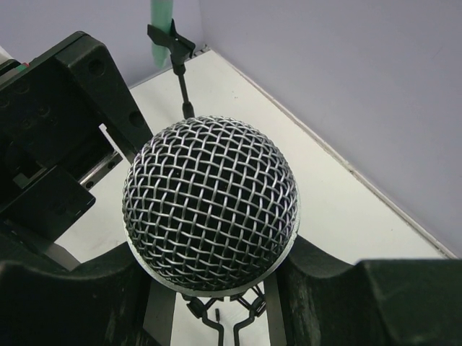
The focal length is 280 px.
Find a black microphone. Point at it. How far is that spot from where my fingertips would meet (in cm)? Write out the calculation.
Where the fingertips would meet: pixel (221, 212), depth ~ 14.9 cm
Black microphone: pixel (212, 198), depth ~ 7.4 cm
Forward = object depth - fingertip depth = 7.4 - 14.9 = -7.5 cm
Right of the fingertips ~ 0.1 cm
Down from the fingertips ~ -1.3 cm
Total distance = sqrt(forward**2 + right**2 + down**2) = sqrt((-7.5)**2 + 0.1**2 + (-1.3)**2) = 7.6 cm
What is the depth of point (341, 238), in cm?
60.7
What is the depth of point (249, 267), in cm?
8.0
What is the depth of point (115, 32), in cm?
75.5
